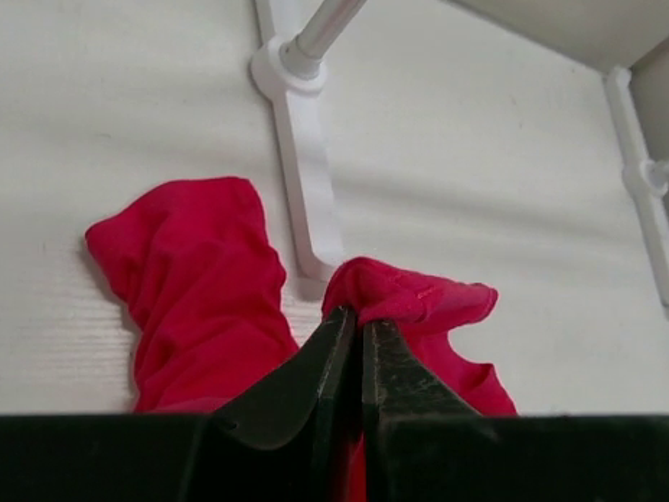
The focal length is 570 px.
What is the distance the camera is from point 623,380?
0.557 metres

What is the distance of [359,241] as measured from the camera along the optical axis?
0.455 meters

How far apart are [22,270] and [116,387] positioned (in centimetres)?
8.3

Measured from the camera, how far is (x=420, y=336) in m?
0.155

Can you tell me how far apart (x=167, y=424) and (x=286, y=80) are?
1.424 ft

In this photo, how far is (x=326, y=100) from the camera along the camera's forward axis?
1.632 feet

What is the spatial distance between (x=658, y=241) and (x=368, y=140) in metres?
0.420

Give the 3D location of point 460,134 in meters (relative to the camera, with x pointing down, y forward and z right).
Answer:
(-0.120, 0.575, 0.131)

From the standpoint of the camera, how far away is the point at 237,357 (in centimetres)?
33.0

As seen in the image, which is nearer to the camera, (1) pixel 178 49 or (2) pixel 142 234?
(2) pixel 142 234

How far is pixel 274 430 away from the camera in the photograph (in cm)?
7.1

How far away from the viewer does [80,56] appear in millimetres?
395

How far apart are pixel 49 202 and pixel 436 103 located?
1.234 feet

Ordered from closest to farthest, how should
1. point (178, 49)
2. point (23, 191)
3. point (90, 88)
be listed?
point (23, 191) < point (90, 88) < point (178, 49)

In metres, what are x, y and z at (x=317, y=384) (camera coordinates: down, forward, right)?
(0.022, 0.092, -0.003)

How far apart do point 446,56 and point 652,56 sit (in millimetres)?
451

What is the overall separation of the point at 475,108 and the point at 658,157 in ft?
1.311

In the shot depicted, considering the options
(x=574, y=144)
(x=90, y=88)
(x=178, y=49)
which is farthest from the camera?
(x=574, y=144)

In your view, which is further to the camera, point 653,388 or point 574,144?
point 574,144

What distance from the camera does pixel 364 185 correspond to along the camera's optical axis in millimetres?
481

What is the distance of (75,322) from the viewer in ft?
1.084

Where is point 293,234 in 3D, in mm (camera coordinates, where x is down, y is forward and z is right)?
(-12, 424, -30)

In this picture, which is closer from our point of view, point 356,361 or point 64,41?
point 356,361
